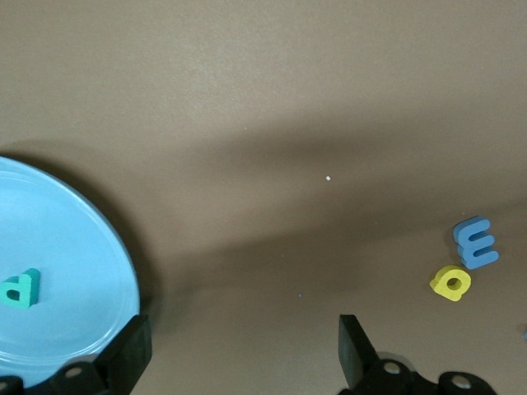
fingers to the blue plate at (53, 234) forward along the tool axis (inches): 2.6
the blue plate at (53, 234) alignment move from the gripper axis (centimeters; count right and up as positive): [-14.2, 3.3]
